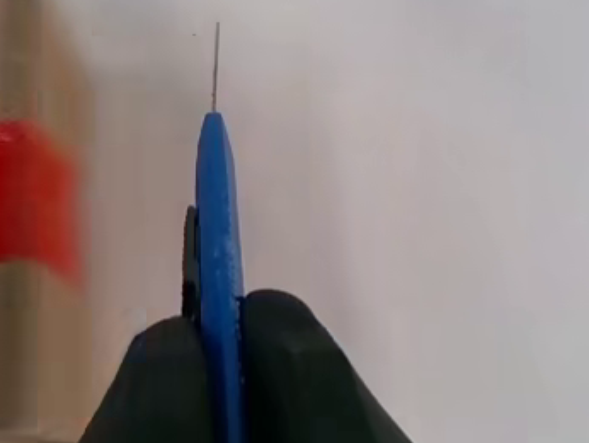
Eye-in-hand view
Prompt: Which object, pixel column 341, row 355 or pixel column 215, row 188, has more distance to the camera? Tell me briefly.
Response: Pixel column 215, row 188, I'd say.

Prompt: How far is pixel column 148, row 408 located from pixel column 222, row 285? Tell me briefly.
Response: Somewhere around 2.7 centimetres.

Prompt: What is the depth value of pixel column 222, row 285? Tell me briefly.
Response: The camera is 8.8 centimetres from pixel column 222, row 285.

Prompt: How far is pixel column 285, row 402 from where the picture was taken? Tell me briefly.
Response: I'd say 6.6 centimetres.

